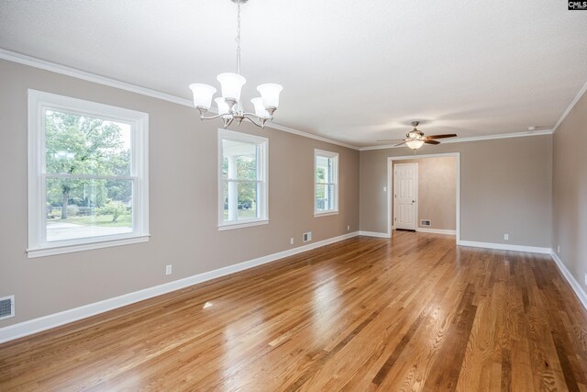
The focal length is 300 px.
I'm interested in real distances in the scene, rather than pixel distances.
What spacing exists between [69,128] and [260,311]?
8.91 ft

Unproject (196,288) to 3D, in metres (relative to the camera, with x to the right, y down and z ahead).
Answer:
(-1.28, 1.22, 4.02)

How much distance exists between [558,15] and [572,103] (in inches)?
109

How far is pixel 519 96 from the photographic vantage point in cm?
379

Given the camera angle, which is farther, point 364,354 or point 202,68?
point 202,68

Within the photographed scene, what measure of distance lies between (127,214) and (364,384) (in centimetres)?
304

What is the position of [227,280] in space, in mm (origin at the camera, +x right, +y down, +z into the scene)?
(-945, 1216, 4383)

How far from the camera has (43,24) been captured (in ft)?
7.24

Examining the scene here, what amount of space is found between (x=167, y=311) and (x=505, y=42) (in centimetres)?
402

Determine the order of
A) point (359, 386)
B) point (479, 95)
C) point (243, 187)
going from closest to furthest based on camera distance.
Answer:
point (359, 386), point (479, 95), point (243, 187)

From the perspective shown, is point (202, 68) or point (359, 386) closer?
point (359, 386)

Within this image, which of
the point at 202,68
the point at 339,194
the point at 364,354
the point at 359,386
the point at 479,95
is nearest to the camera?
the point at 359,386

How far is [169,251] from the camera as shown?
3.89 metres

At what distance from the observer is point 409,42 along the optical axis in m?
2.42

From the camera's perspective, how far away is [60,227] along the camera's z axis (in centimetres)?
302

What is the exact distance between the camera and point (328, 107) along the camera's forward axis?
173 inches

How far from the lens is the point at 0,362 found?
91.8 inches

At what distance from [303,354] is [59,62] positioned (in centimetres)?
344

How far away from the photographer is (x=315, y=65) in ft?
9.48

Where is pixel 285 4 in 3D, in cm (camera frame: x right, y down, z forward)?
(-5, -123, 195)

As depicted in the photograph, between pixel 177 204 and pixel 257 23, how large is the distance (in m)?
2.57

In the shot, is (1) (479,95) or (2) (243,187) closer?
(1) (479,95)

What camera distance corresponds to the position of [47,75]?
2869 millimetres
